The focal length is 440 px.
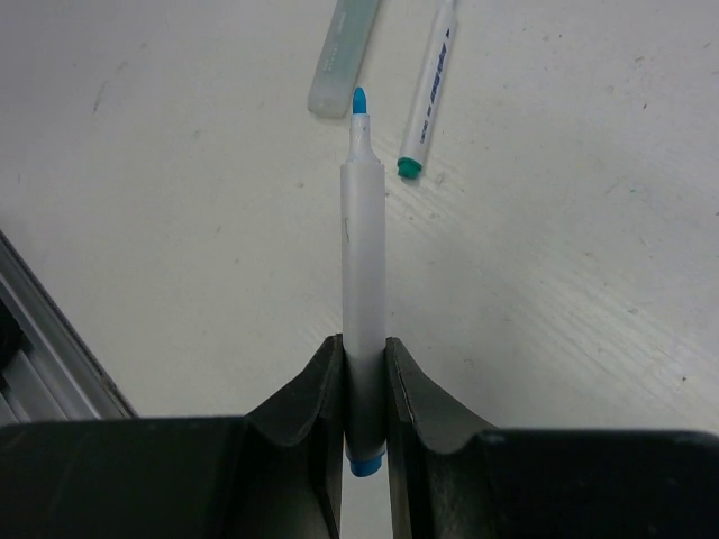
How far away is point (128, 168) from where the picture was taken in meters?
0.29

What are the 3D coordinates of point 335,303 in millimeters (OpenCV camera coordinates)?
(-17, 14, 229)

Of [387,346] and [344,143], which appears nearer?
[387,346]

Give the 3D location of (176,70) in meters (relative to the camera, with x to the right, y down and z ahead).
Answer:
(-0.128, -0.138, 0.293)

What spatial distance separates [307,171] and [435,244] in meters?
0.09

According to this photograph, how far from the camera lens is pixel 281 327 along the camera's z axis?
236 mm

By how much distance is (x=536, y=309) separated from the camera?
0.20 metres

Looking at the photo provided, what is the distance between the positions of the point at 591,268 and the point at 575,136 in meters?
0.06

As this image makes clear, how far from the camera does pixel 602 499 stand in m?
0.03

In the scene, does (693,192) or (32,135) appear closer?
(693,192)

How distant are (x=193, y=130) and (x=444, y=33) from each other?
0.533ft

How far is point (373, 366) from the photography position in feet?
0.40

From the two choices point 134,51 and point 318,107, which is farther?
point 134,51

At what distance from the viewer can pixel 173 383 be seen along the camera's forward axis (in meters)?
0.25

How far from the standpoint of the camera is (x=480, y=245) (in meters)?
0.21

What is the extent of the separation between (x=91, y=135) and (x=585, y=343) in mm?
338

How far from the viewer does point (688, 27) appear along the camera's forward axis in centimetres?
20.0

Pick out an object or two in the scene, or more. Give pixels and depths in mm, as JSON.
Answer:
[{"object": "table", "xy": [562, 281], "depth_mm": 198}, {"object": "uncapped pen", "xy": [362, 247], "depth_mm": 117}]
